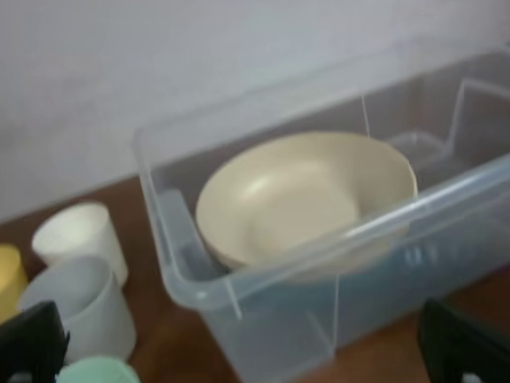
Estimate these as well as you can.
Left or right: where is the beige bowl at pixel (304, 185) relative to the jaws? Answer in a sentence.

Aligning the TCP with the beige bowl at pixel (304, 185) requires a shift to the right.

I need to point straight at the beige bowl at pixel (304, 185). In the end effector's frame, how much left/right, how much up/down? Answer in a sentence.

To line the gripper up with the beige bowl at pixel (304, 185) in its own frame, it should move 0.067m to the right and 0.115m down.

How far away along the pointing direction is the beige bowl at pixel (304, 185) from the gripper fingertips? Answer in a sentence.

Along the gripper's pointing direction, the beige bowl at pixel (304, 185) lies ahead of the fingertips by 0.319m.

